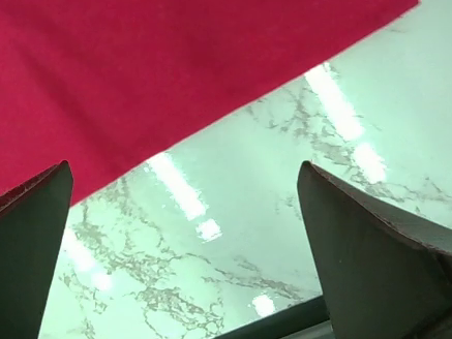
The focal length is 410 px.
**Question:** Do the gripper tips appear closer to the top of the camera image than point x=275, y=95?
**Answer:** no

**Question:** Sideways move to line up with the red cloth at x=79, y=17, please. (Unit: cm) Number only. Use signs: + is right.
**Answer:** -6.1

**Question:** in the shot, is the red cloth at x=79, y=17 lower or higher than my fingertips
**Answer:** higher

